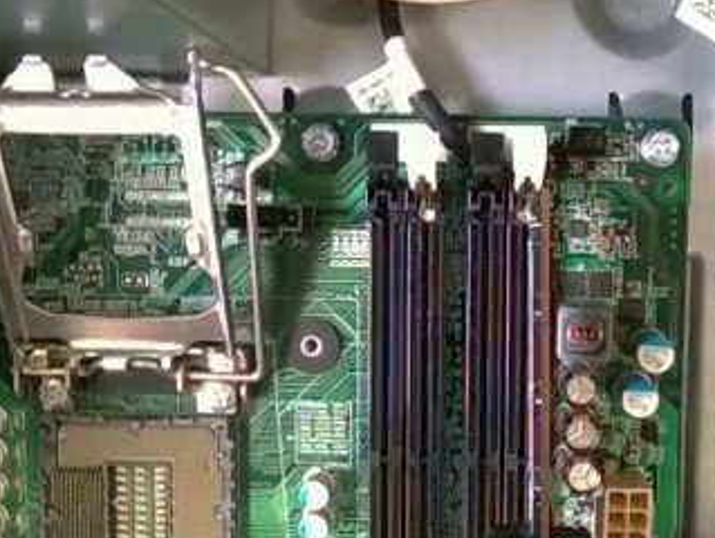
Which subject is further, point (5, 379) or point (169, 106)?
point (5, 379)

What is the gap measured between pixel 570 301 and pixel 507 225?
22 millimetres

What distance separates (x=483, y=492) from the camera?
0.182 metres

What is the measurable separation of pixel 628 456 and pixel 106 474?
0.371 feet

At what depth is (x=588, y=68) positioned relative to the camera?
19.3 cm

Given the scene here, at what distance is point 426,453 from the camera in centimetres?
18.7

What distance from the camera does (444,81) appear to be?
0.643 ft

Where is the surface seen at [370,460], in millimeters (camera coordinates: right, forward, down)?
(3, 189, 41)

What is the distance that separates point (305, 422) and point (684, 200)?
0.095m

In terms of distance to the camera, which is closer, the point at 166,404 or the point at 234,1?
the point at 234,1

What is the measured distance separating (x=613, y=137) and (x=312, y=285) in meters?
0.072

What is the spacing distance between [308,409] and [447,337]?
0.035 metres

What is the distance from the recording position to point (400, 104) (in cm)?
19.5

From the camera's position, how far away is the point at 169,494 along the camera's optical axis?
20.0 centimetres

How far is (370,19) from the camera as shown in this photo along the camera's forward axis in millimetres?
197

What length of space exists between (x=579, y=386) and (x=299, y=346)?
0.060 metres

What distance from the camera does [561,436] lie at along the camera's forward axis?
0.593 ft

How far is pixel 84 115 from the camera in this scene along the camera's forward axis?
17.3 cm

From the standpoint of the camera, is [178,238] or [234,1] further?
[178,238]

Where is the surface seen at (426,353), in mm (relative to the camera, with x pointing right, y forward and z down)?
(15, 186, 18)

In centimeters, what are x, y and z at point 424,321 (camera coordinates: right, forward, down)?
(1.4, 18.6, 1.1)
